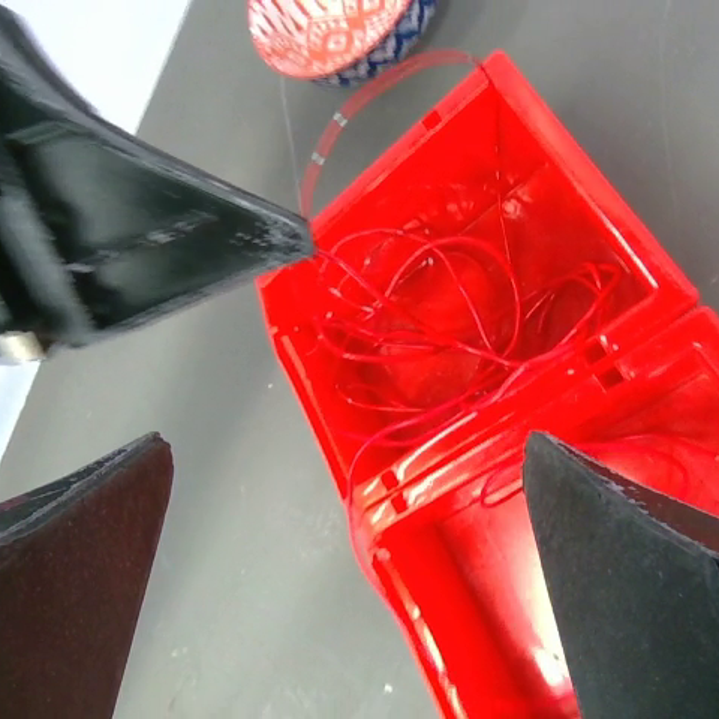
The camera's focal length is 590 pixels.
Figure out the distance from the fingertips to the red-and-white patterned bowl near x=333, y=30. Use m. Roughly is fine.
Around 0.30 m, I'd say.
